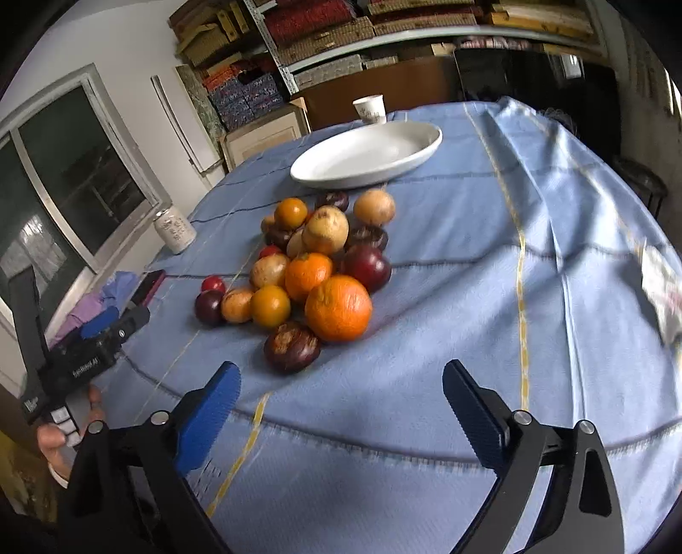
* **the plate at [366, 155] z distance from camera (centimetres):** 43.0
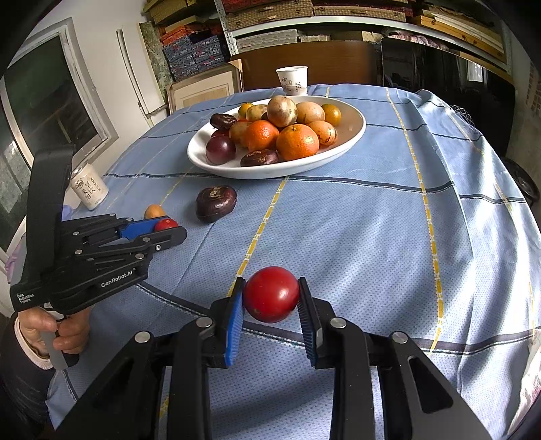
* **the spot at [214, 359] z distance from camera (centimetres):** 6.2
